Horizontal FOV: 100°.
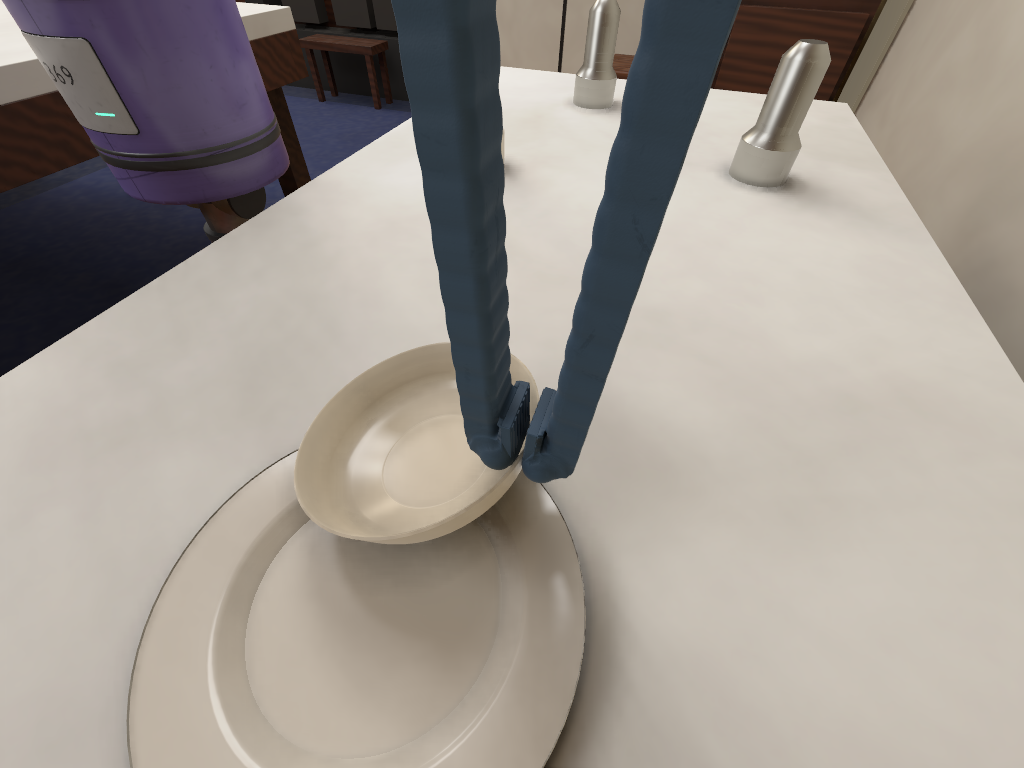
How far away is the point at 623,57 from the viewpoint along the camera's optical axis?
2.482m

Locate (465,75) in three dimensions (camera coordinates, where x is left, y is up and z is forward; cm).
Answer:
(1.4, 9.1, 12.7)

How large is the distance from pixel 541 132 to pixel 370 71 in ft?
9.765

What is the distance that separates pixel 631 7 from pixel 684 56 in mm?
3749

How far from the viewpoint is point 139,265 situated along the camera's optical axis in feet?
6.021

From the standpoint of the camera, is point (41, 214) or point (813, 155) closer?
point (813, 155)

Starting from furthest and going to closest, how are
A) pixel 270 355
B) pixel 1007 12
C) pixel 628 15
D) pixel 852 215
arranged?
pixel 628 15
pixel 1007 12
pixel 852 215
pixel 270 355

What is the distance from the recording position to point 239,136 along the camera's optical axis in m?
0.728

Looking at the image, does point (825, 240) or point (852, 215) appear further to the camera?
point (852, 215)

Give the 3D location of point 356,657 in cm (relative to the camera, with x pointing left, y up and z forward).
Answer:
(9.9, -17.4, 27.4)

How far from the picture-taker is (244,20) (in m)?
1.349

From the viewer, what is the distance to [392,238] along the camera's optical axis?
632 millimetres

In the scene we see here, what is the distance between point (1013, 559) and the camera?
330mm

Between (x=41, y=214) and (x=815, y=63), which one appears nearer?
(x=815, y=63)

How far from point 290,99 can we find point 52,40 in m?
3.568

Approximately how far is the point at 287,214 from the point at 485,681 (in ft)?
2.274

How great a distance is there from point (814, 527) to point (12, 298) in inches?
101.55

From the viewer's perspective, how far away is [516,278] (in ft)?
1.868

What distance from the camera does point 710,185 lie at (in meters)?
0.777

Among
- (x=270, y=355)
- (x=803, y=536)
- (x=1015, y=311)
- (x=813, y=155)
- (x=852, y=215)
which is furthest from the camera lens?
(x=1015, y=311)

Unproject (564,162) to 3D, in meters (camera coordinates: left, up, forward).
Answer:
(-0.102, 0.428, 0.836)

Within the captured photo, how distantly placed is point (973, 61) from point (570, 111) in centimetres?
134.3

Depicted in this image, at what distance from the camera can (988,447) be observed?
400 mm
